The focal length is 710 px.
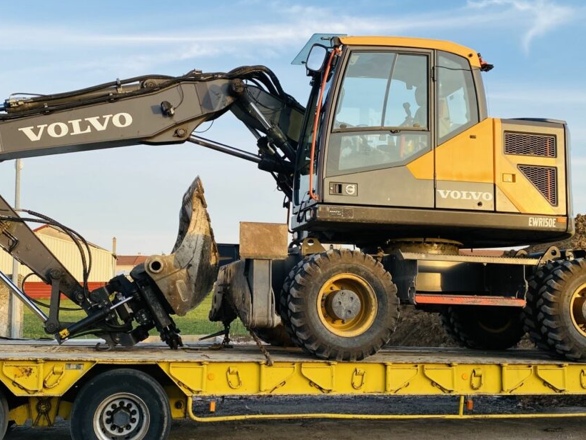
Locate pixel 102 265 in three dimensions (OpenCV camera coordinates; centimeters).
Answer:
(-1569, 373, 5787)

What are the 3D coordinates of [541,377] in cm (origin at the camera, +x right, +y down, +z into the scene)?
(283, 180, 811)

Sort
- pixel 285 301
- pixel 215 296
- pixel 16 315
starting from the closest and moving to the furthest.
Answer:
1. pixel 285 301
2. pixel 215 296
3. pixel 16 315

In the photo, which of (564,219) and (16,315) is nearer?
(564,219)

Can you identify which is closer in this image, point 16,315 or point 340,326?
point 340,326

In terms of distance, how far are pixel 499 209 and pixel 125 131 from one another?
453 cm

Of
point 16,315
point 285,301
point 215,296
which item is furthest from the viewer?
point 16,315

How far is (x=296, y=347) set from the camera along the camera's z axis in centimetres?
899

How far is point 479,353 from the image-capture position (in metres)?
9.47

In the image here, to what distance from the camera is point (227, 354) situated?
7.92 meters

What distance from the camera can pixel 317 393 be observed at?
24.4ft

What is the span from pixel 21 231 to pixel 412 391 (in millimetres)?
4810

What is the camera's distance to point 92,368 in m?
7.22

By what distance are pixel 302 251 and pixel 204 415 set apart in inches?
105

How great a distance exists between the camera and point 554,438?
28.8 feet

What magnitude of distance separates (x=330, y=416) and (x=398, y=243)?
8.71 feet

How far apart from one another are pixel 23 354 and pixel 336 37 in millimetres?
4928

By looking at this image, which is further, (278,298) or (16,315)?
(16,315)

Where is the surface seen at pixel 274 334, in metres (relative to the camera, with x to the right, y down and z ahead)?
(-0.25, 1.54, 9.51)

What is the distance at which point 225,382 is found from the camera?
732 centimetres

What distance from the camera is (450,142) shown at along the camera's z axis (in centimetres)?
835

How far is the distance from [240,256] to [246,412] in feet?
9.75

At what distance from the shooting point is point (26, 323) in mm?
28941
